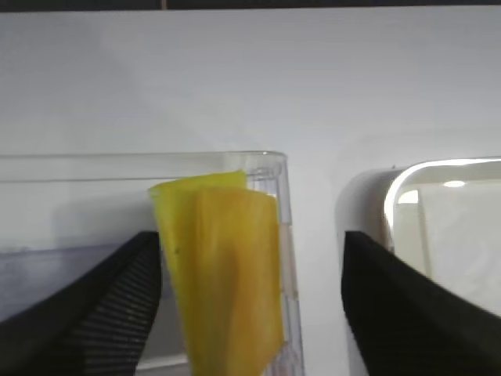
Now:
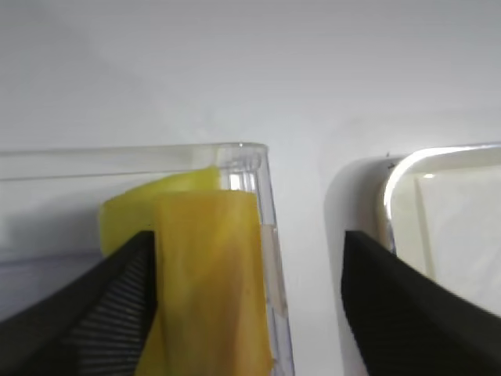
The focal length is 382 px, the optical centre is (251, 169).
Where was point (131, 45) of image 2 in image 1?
[175, 70]
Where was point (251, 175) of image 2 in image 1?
[273, 181]
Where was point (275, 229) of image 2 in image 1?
[290, 227]
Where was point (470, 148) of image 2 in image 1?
[468, 161]
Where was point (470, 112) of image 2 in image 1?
[471, 131]
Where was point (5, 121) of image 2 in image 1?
[73, 130]
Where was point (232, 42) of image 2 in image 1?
[259, 68]
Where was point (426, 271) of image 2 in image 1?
[424, 269]
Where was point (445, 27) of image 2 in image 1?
[448, 56]
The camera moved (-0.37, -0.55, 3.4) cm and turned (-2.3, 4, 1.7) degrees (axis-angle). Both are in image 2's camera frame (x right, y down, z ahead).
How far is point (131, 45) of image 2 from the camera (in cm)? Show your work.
Same point in image 1: (175, 70)
Lens distortion: small
Corrected for the turn = (175, 70) rotated by (2.3, -4, -1.7) degrees = (143, 54)
Disparity in x = 143 - 131 = 12 px
Pixels from centre = 143 - 251 = -108 px
Depth = (focal length · move right - pixels from centre · move ahead) / disparity = (382 · (-0.37) - (-108) · 3.4) / 12 = (-141.34 - (-367.2)) / 12 = 225.86 / 12 = 18.8 cm
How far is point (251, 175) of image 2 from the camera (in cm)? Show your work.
Same point in image 1: (273, 181)
Lens distortion: small
Corrected for the turn = (273, 181) rotated by (2.3, -4, -1.7) degrees = (246, 165)
Disparity in y = 165 - 175 = -10 px
Pixels from centre = 165 - 169 = -4 px
Depth = (focal length · move down - pixels from centre · move ahead) / disparity = (382 · (-0.55) - (-4) · 3.4) / (-10) = (-210.1 - (-13.6)) / (-10) = -196.5 / (-10) = 19.6 cm
